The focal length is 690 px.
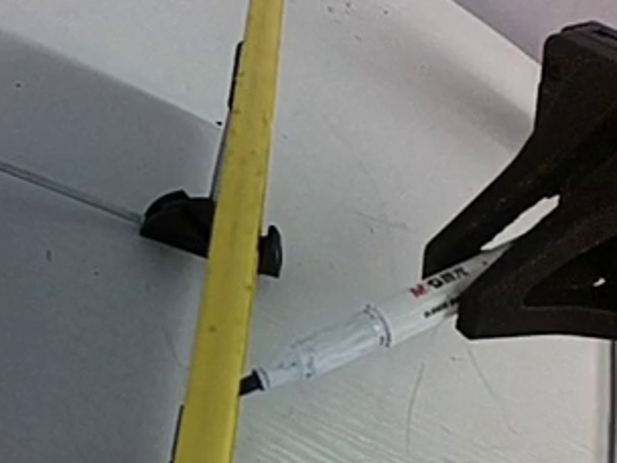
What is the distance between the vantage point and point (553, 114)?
0.591 feet

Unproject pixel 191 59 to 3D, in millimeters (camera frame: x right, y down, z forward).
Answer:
(-72, -111, 430)

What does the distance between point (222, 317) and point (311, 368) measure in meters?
0.063

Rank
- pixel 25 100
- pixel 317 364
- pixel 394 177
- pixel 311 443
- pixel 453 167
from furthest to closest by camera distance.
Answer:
1. pixel 453 167
2. pixel 394 177
3. pixel 25 100
4. pixel 311 443
5. pixel 317 364

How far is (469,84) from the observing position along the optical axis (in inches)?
23.11

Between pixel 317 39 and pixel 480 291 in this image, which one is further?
pixel 317 39

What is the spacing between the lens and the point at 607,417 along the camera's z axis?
0.451m

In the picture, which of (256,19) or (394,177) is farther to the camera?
(394,177)

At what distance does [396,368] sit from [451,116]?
24.4 centimetres

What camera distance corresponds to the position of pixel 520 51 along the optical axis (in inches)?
27.02

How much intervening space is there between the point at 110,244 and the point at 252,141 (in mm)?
248

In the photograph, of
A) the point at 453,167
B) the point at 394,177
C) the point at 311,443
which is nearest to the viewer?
the point at 311,443

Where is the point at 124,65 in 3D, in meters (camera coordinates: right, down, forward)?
(-0.108, -0.102, 0.401)

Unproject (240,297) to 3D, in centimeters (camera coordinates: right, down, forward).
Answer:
(-0.8, 0.8, 8.2)

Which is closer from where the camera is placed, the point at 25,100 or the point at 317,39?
the point at 25,100

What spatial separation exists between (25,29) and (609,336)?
14.01 inches

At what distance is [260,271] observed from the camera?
358 millimetres

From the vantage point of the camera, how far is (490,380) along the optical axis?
407 millimetres

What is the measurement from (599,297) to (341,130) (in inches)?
11.97

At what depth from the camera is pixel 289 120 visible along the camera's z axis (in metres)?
0.442

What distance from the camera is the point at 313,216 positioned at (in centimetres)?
40.5

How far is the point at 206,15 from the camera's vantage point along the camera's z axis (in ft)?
1.527

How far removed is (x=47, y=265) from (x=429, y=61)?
38.5cm
